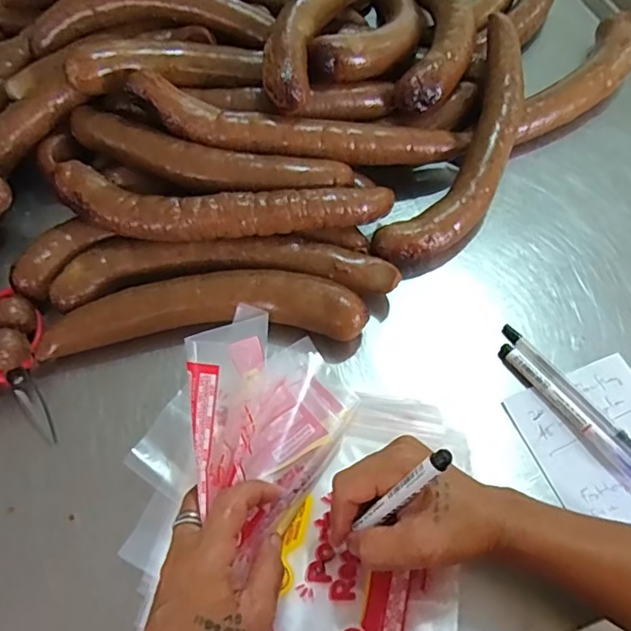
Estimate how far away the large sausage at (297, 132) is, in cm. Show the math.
Edges: (129, 89), (459, 151)
Physical span: about 29.2 cm
Apparent span = sqrt((459 - 129)^2 + (151 - 89)^2) = 336 px
Focal length: about 550 px
Distance from the camera = focal length * physical span / apparent span = 550 * 29.2 / 336 = 47.8 cm
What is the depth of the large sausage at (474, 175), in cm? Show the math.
Edges: (517, 33), (393, 263)
Physical span: about 24.2 cm
Apparent span = sqrt((517 - 393)^2 + (263 - 33)^2) = 261 px
Distance from the camera = focal length * physical span / apparent span = 550 * 24.2 / 261 = 51.0 cm
